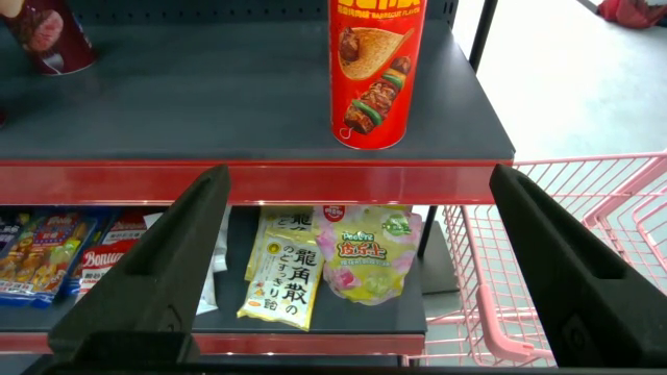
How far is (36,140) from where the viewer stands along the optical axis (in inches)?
12.20

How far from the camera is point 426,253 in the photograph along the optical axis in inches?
46.90

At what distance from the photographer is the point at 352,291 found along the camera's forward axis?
602mm

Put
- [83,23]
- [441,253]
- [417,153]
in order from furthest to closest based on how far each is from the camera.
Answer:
[441,253] > [83,23] > [417,153]

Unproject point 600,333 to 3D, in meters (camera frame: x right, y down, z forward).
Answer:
(0.056, 0.031, 0.072)

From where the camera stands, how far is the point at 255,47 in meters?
0.440

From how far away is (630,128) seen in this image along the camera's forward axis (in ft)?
5.894

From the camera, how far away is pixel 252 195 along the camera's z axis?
297 mm

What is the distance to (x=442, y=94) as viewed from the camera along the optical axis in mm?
345

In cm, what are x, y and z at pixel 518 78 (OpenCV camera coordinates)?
(116.5, -67.2, 212.5)

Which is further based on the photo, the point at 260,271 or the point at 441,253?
the point at 441,253

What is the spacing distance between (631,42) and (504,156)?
3068mm

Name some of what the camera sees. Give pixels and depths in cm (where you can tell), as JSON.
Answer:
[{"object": "red can", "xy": [376, 63], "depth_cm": 22.9}, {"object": "pink cart", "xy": [500, 327]}]

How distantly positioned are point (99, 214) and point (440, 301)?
3.246ft

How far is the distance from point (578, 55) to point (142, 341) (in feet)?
9.726

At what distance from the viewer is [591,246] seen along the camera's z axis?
0.281ft

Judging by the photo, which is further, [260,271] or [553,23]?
[553,23]

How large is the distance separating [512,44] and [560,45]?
0.332m
